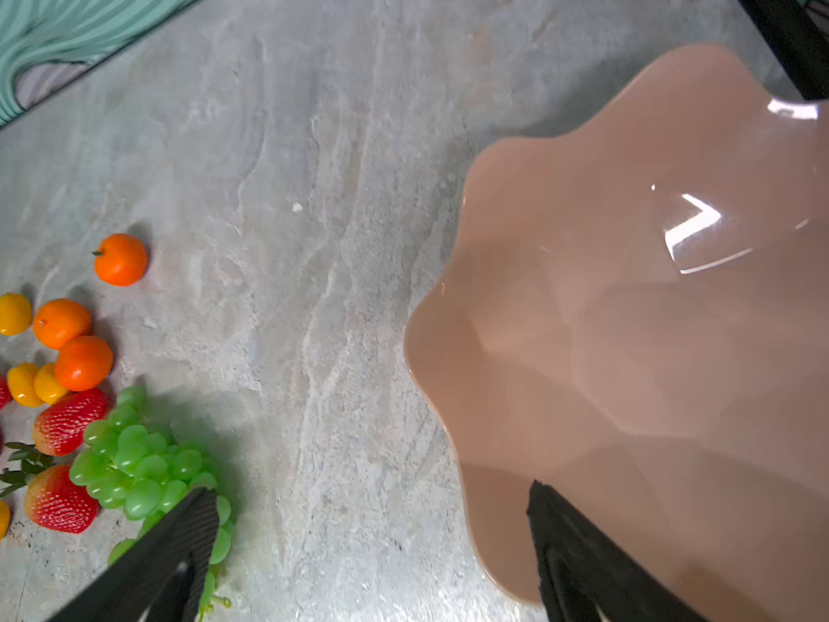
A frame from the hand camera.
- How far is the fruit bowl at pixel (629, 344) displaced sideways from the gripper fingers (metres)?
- right by 0.155 m
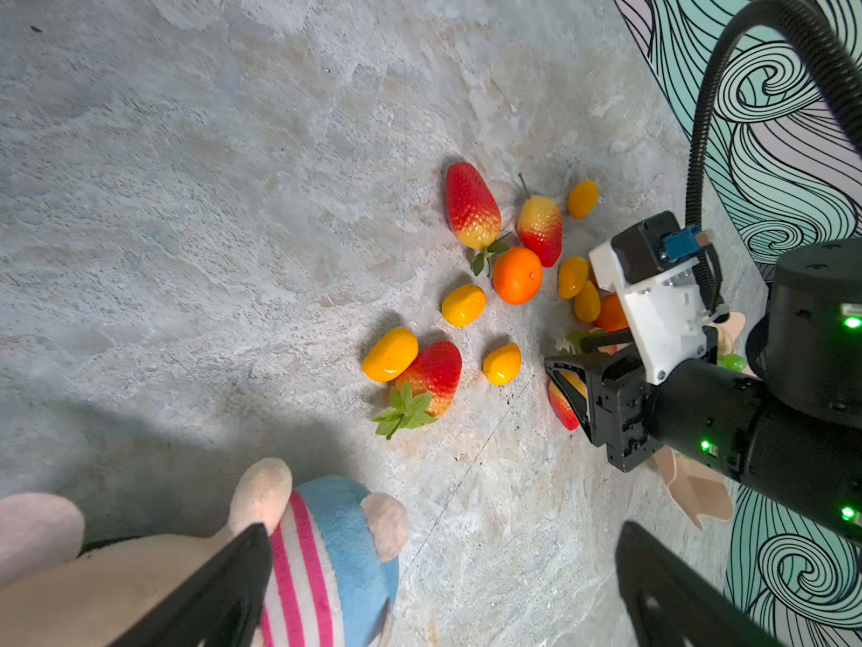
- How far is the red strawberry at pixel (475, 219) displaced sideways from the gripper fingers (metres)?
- right by 0.022 m
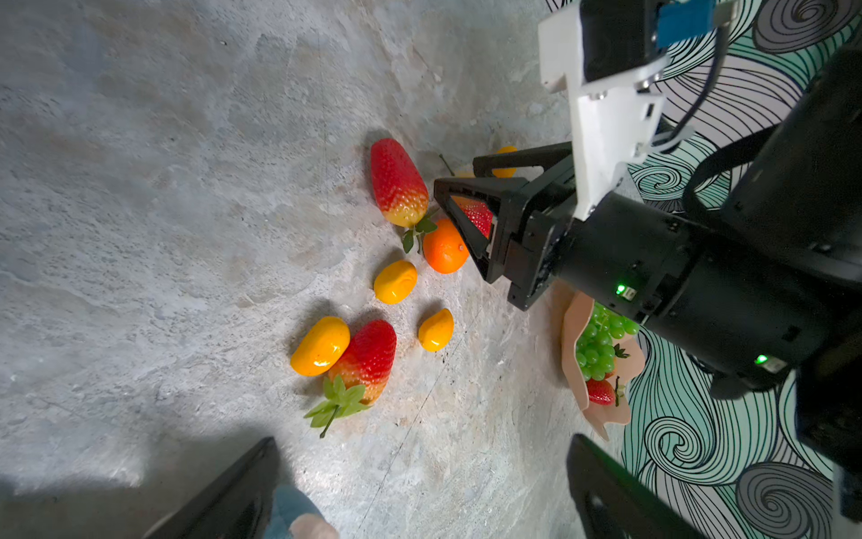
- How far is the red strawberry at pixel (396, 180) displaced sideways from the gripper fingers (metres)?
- left by 0.019 m
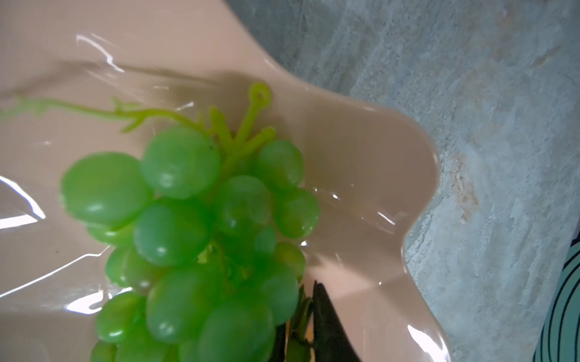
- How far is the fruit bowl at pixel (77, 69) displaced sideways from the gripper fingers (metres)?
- left by 0.067 m
